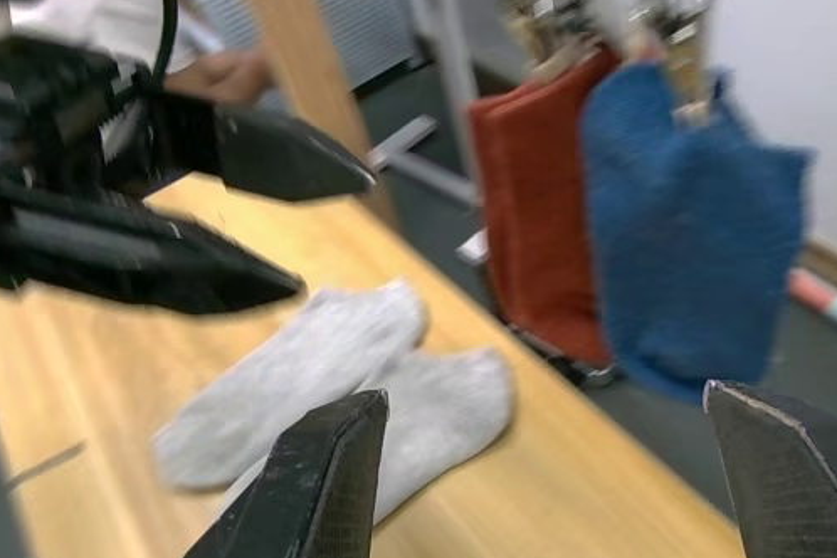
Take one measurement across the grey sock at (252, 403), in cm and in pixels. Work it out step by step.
Real span ≈ 19.1 cm
Opposite edges: (160, 473), (409, 287)
Apparent span = √((409 - 160)² + (473 - 287)²) = 311 px
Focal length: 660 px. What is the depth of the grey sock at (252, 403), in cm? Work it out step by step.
Distance = focal length · real span / apparent span = 660 · 19.1 / 311 = 40.5 cm
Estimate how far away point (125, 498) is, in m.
0.398
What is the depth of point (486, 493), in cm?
36.8
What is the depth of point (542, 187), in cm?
32.8
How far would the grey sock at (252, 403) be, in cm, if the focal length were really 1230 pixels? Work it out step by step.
Distance = focal length · real span / apparent span = 1230 · 19.1 / 311 = 75.5 cm
